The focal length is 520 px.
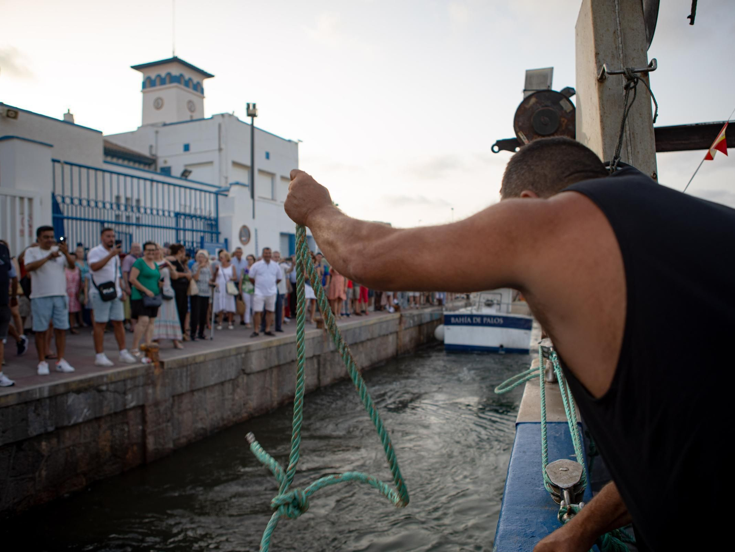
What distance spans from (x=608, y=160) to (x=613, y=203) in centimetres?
244

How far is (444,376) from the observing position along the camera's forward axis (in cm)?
1339

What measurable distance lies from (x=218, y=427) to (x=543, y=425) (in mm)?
6541

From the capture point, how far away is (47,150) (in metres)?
10.1

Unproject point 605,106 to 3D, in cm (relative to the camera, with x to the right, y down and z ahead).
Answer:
(148, -106, 323)

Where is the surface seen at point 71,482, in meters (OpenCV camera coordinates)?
(-3.20, 2.23, 5.75)

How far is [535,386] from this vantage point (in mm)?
5145

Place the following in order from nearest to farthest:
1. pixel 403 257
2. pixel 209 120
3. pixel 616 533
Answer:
pixel 403 257, pixel 616 533, pixel 209 120

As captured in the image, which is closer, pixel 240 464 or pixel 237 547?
pixel 237 547

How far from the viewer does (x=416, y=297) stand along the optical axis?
2169cm

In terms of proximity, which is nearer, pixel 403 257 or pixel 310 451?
pixel 403 257

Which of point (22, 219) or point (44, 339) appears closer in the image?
point (44, 339)

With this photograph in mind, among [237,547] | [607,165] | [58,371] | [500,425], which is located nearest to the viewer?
[607,165]

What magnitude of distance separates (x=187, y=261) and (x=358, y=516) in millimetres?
7383

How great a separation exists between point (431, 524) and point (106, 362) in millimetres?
4582

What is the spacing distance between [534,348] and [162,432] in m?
12.2

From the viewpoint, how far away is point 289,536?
519cm

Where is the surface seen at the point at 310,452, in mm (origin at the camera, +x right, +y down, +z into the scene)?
(-807, 2498, 7459)

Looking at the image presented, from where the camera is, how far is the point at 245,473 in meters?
6.71

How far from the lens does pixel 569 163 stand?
1.36m

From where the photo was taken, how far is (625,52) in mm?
3218

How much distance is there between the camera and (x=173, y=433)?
723 centimetres

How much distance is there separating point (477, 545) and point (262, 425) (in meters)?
4.82
